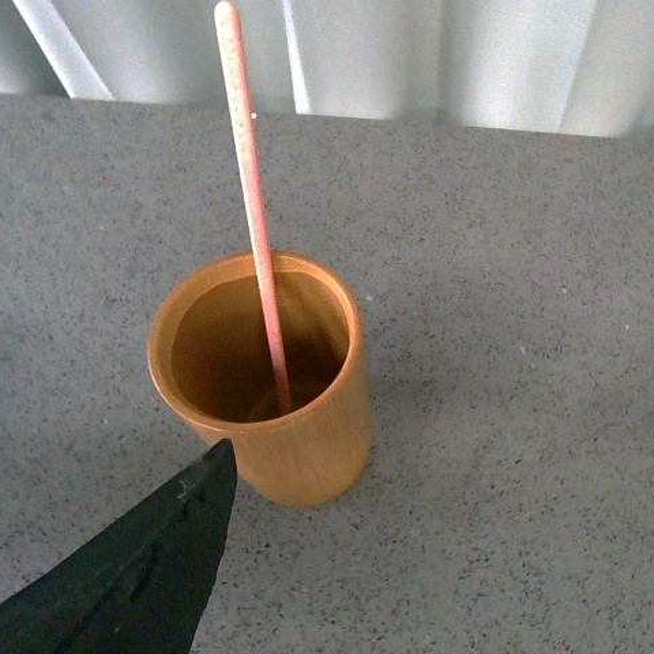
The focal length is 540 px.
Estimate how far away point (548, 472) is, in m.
0.318
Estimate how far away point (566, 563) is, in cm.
29.5
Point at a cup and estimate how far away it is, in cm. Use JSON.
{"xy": [300, 457], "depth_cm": 22.5}
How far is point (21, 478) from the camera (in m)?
0.316
